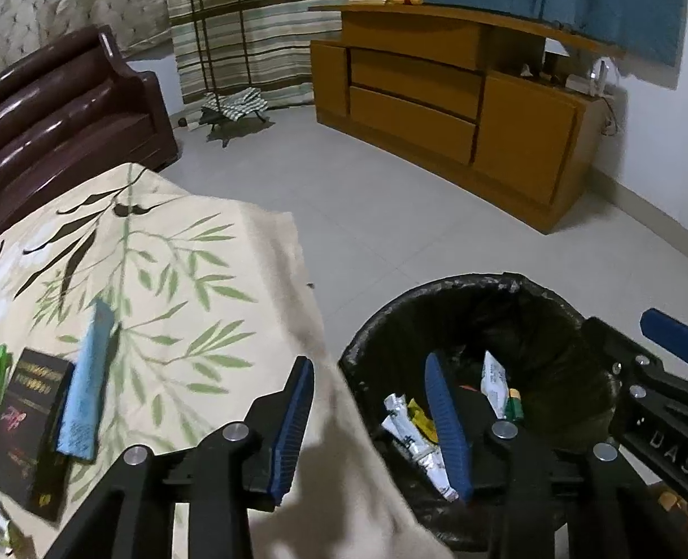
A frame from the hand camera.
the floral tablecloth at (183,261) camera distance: 20 cm
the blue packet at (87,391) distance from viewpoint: 13 cm
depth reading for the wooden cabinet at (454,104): 106 cm
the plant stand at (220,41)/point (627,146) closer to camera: Point (627,146)
